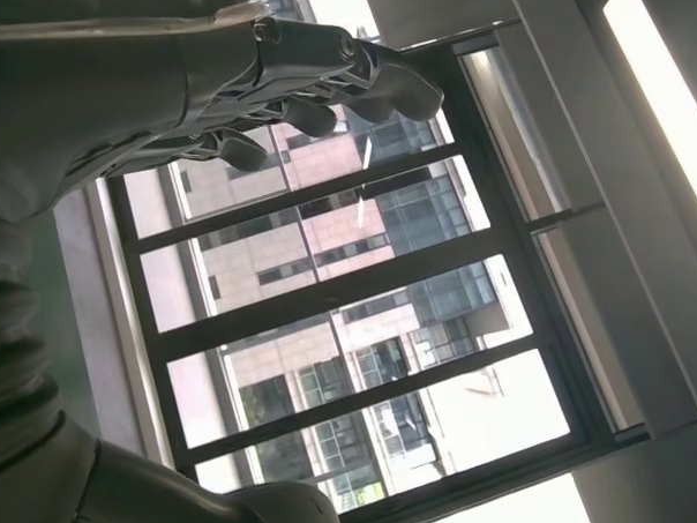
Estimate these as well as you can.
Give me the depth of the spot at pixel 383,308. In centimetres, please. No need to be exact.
About 210 centimetres.
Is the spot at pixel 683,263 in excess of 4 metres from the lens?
No.
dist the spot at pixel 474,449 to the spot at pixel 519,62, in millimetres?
About 1576 millimetres.
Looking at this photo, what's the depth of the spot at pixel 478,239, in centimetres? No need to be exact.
About 208 centimetres.
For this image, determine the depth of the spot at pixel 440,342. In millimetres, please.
About 2093 millimetres.
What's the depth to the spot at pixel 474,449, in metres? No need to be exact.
About 2.05 metres.
